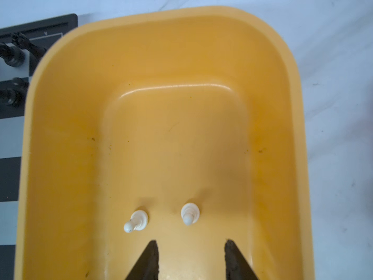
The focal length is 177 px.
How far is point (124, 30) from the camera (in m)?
0.112
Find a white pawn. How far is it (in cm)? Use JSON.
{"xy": [190, 215], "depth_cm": 13.8}
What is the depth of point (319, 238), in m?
0.141
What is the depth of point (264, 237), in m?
0.132
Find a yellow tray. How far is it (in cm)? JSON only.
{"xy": [299, 137], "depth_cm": 8.7}
